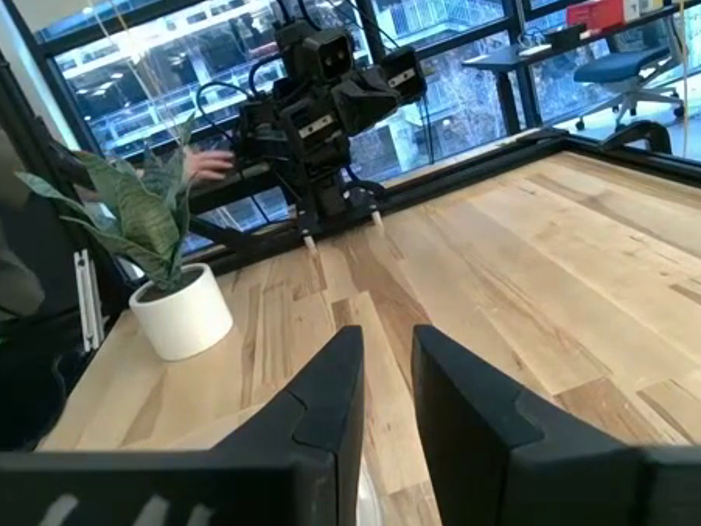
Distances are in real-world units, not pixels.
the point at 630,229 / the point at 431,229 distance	23.8 centimeters
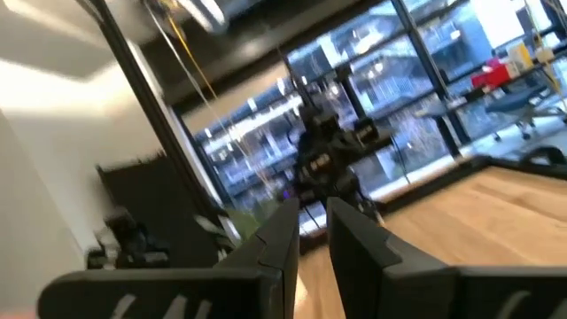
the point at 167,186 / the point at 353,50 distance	265.6 centimeters
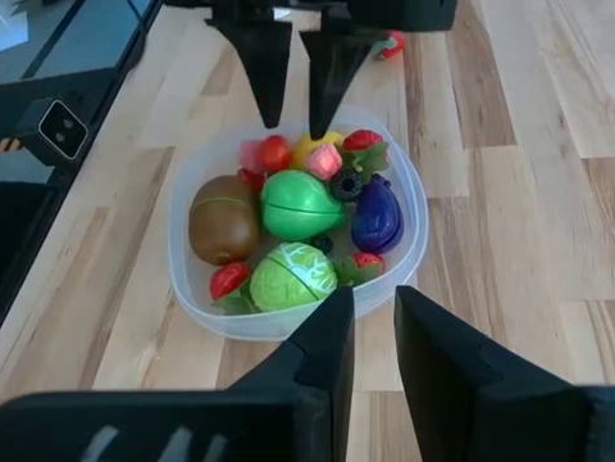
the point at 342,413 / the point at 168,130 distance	40.0 centimeters
